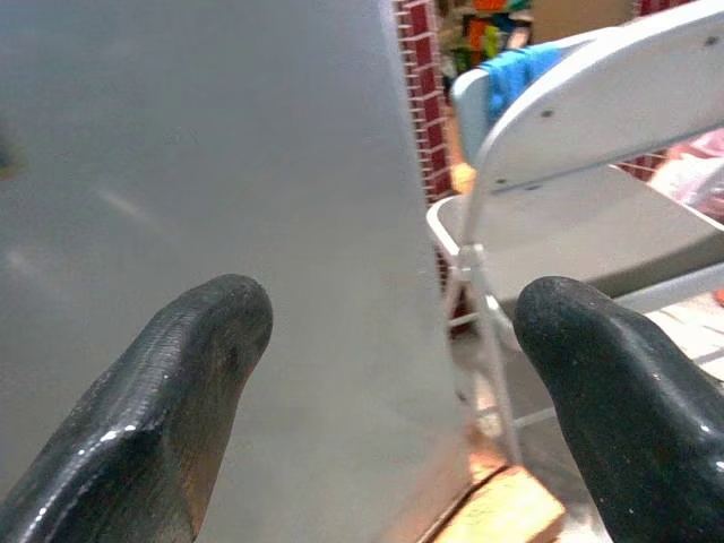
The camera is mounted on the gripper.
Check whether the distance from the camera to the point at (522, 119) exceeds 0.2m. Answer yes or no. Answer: Yes.
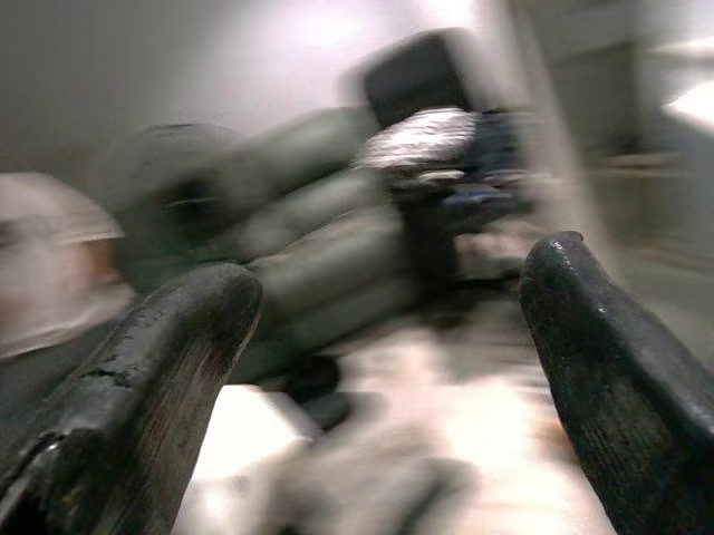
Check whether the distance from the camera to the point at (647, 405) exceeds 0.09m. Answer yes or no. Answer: No.
